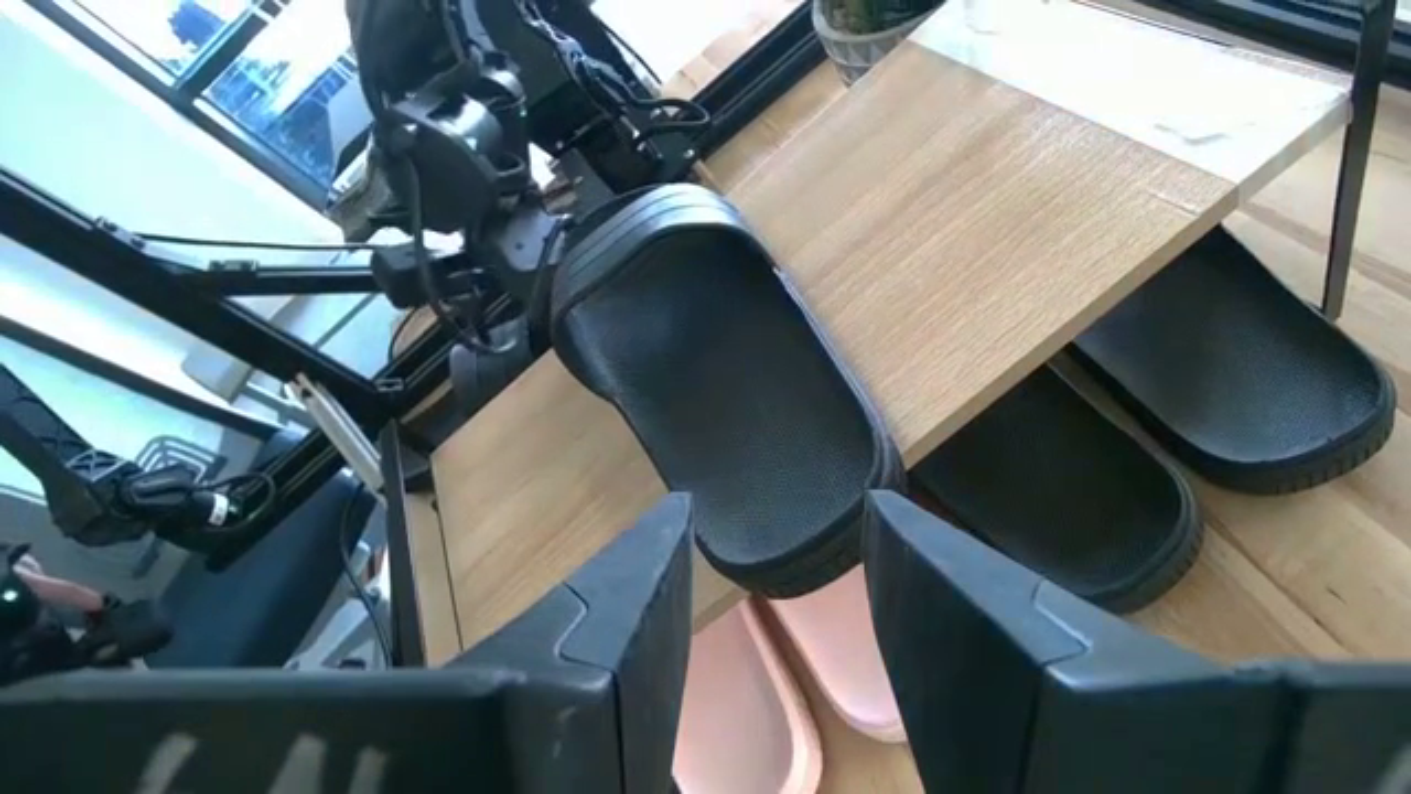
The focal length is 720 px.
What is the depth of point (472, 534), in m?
0.366
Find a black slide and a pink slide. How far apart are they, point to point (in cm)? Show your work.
Black slide: pixel (688, 334), depth ≈ 29.6 cm
Pink slide: pixel (746, 739), depth ≈ 36.6 cm
Difference in the image plane ≈ 20.4 cm
Depth difference = 36.6 - 29.6 = 7.0 cm
Distance = √(difference in the image plane² + depth difference²) = √(20.4² + 7.0²) = 21.6 cm
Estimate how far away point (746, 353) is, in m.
0.282
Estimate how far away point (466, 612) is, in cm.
34.1
